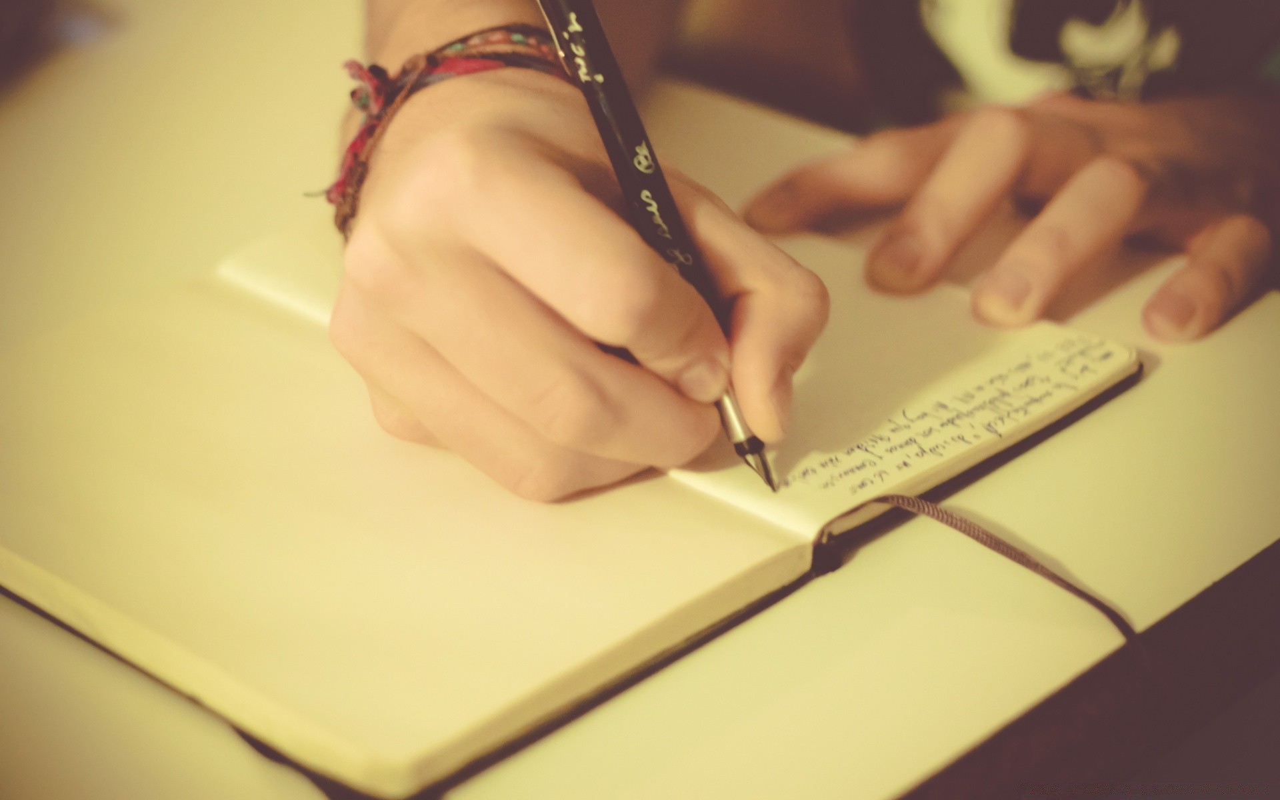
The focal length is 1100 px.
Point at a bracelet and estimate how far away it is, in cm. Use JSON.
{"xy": [424, 76], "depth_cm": 28.1}
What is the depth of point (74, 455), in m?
0.238
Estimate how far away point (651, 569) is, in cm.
21.2
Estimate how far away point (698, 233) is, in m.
0.230
